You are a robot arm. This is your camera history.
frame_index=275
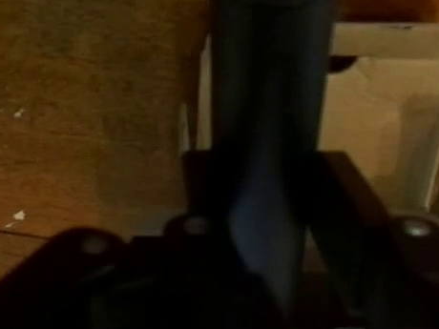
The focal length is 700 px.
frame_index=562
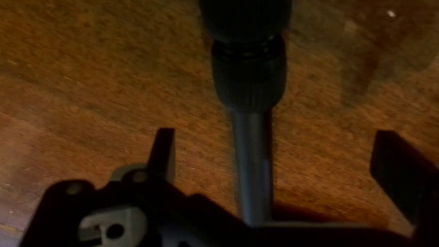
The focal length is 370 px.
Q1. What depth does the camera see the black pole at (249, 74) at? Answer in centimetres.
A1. 14.4

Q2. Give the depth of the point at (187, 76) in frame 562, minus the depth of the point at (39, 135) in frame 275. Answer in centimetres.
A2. -6.9

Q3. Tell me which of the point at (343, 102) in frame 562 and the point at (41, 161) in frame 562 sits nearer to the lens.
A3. point at (343, 102) in frame 562

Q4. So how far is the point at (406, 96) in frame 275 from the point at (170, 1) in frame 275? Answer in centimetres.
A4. 9.0

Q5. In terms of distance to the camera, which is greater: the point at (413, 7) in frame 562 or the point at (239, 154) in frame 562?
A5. point at (239, 154) in frame 562

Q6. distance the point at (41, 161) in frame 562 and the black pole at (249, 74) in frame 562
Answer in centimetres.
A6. 18.9

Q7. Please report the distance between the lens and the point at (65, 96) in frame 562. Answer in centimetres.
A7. 21.2

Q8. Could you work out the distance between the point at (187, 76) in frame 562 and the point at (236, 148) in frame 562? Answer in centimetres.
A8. 4.6

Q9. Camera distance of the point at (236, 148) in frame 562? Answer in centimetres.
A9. 19.5

